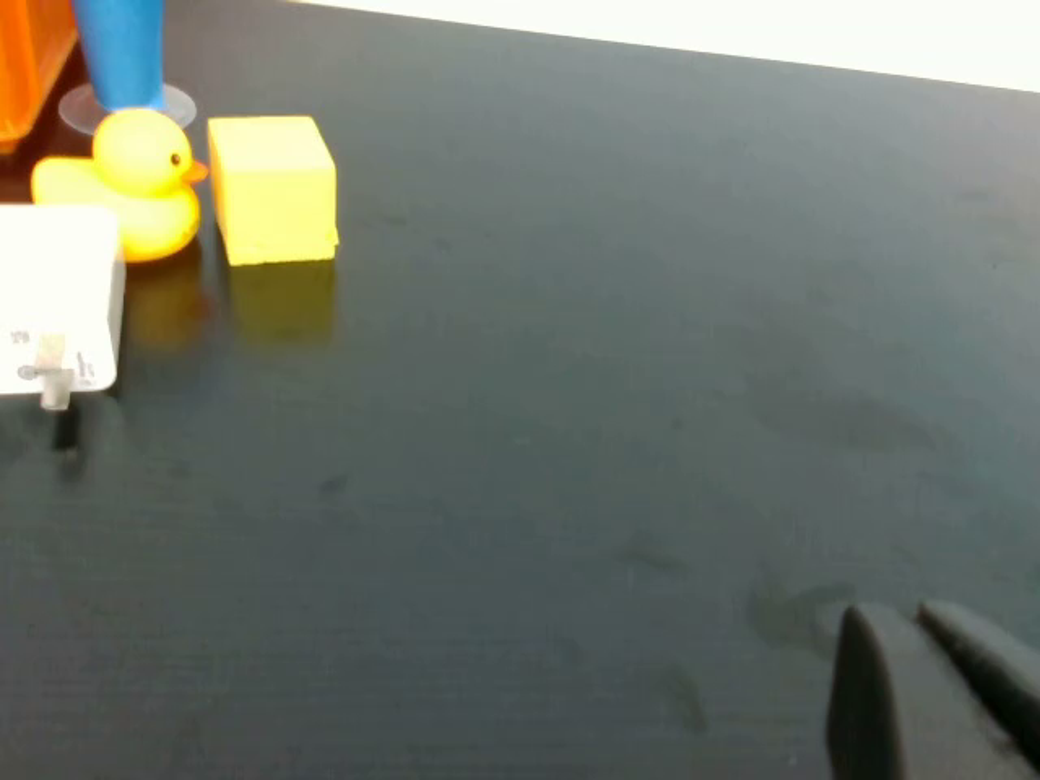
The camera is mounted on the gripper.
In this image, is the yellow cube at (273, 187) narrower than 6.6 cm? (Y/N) Y
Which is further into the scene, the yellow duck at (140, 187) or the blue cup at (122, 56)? It's the blue cup.
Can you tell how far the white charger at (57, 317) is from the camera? Roughly 27.0 cm from the viewpoint.
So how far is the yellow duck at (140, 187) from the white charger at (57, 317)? About 7.1 cm apart.
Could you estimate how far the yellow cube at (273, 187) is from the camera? The yellow cube at (273, 187) sits about 33.0 cm away.
